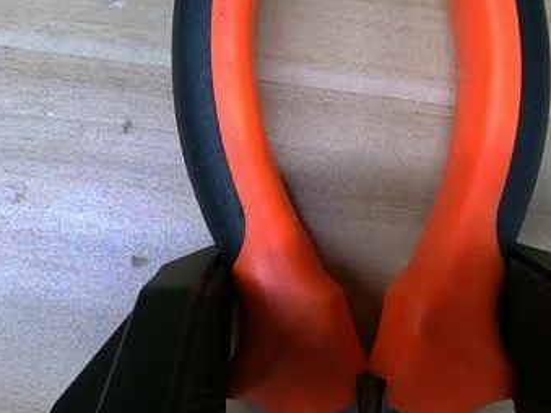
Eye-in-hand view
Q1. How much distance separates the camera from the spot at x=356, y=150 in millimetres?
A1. 112 mm.

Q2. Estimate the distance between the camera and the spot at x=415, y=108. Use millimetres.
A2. 114 mm.

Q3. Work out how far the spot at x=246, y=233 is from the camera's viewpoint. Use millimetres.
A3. 92 mm.

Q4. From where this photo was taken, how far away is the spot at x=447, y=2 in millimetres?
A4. 118 mm.

